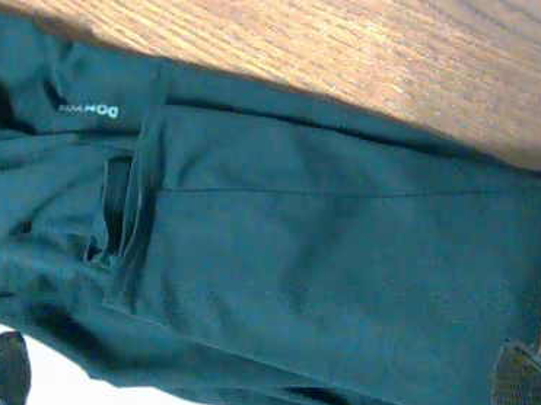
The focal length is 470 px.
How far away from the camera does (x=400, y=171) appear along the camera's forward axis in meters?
0.277

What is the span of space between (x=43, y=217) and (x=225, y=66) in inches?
6.00

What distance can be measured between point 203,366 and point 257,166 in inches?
4.99

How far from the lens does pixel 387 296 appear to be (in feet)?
0.890

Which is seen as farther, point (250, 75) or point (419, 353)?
point (250, 75)

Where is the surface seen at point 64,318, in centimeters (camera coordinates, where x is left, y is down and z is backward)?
(13.5, 7.6, -30.7)

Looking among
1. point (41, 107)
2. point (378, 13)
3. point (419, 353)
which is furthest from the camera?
point (41, 107)

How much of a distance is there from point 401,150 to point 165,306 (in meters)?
0.169

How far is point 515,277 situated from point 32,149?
30.1cm

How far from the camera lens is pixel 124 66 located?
30.8 centimetres

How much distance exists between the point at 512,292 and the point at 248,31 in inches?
8.74

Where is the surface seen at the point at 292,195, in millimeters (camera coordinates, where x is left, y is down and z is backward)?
(-13, -4, -285)

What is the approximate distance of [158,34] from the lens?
0.313 m

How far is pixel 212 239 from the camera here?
0.953ft

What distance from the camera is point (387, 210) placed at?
0.912 ft

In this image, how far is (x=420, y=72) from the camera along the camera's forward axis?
0.284 m

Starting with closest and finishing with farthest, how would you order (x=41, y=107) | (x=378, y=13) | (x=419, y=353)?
1. (x=419, y=353)
2. (x=378, y=13)
3. (x=41, y=107)

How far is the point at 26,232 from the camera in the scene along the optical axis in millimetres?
304

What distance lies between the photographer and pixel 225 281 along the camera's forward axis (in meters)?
0.284

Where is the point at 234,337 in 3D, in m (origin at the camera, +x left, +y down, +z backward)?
(0.022, 0.080, -0.280)

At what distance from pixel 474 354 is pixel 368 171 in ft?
0.390

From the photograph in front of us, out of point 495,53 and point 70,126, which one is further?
point 70,126
